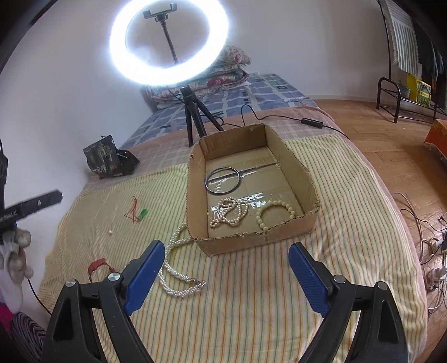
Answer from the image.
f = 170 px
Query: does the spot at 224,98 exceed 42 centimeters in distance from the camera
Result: yep
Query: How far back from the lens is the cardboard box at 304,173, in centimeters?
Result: 22.9
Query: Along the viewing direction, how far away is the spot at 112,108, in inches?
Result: 29.1
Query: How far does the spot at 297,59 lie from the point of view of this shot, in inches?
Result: 44.6
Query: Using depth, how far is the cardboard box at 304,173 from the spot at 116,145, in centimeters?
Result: 94.6
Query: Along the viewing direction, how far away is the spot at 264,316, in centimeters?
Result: 16.8
